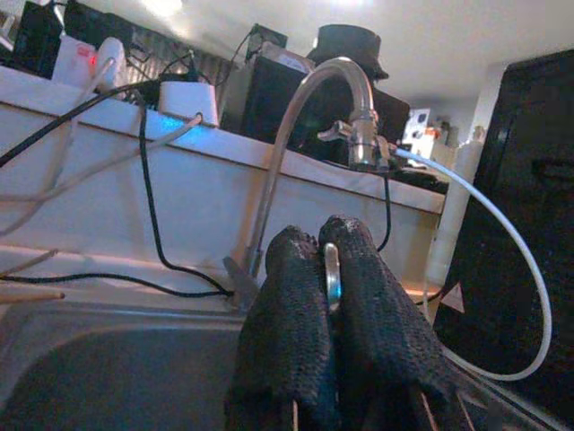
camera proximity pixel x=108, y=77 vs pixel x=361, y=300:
pixel x=361, y=300
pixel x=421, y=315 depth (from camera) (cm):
6.7
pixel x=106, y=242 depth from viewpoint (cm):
47.5
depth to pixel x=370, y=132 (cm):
33.5
